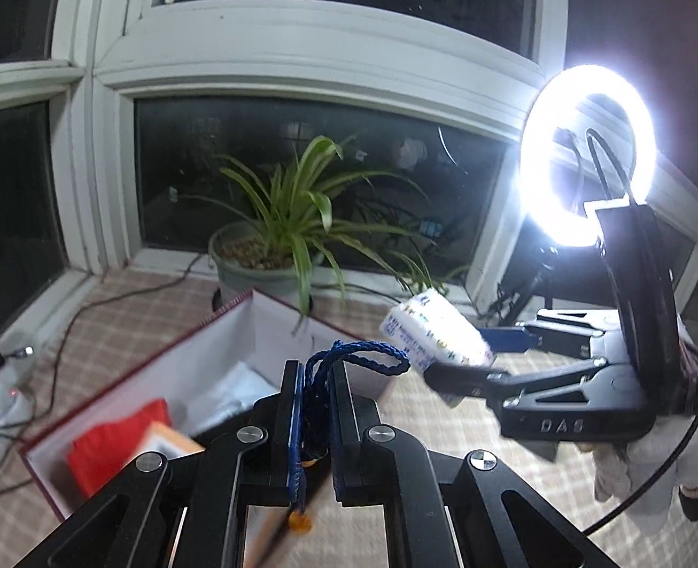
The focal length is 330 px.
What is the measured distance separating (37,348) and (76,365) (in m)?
0.083

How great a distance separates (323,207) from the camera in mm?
272

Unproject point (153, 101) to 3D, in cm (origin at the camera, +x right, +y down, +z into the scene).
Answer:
(-30.7, -29.9, 40.3)

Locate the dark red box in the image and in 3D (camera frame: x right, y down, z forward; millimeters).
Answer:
(134, 373), at (-181, 77, 229)

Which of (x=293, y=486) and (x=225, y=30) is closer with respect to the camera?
(x=293, y=486)

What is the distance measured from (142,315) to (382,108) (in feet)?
1.548

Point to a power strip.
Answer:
[14,411]

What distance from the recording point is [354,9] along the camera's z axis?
0.323 m

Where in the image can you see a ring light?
(586, 154)

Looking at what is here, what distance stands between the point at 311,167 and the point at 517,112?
32.9 centimetres

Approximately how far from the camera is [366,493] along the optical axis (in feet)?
0.219

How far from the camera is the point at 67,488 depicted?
0.152 metres

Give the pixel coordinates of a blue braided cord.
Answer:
(358, 355)

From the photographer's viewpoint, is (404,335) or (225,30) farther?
(225,30)

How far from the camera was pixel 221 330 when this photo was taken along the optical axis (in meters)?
0.330

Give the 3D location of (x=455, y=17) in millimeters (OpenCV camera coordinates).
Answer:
(166, -382, 343)

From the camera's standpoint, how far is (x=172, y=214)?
1.695ft

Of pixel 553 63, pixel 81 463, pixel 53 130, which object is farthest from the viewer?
pixel 553 63

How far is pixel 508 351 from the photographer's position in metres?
0.210

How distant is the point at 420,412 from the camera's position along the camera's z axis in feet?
1.236

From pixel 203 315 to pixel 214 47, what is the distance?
15.31 inches
